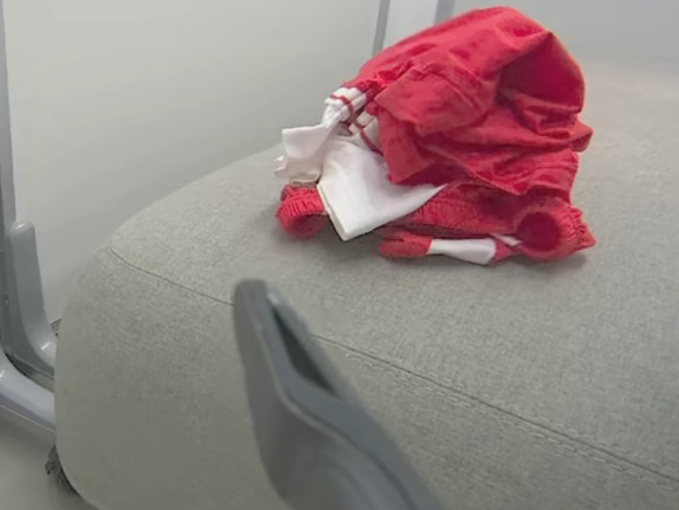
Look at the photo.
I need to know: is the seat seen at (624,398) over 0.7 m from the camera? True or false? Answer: false
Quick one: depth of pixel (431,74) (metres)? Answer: 0.43
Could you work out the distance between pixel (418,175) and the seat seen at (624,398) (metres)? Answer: 0.17
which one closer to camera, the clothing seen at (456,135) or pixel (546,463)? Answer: pixel (546,463)
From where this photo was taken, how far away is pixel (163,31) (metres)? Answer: 0.89
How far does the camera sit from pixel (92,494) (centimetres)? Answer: 54
